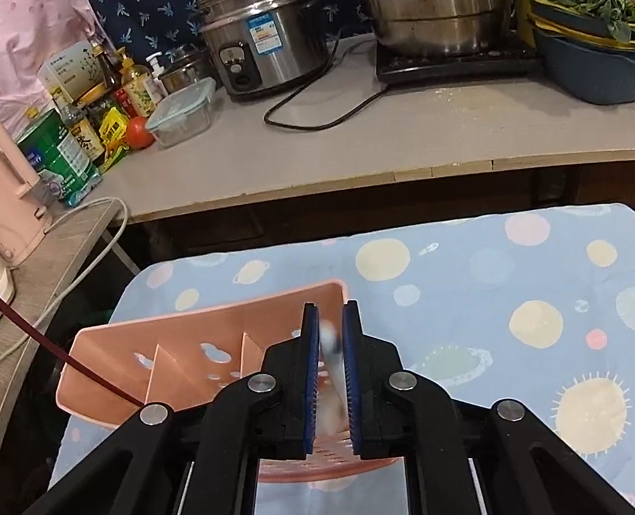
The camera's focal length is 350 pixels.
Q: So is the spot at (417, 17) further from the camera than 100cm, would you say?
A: Nope.
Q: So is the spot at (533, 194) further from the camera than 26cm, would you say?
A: Yep.
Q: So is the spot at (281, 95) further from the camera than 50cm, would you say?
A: Yep.
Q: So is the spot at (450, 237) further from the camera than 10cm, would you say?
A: Yep.
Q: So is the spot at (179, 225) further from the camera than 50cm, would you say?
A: Yep.
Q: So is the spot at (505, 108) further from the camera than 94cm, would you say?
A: Nope.
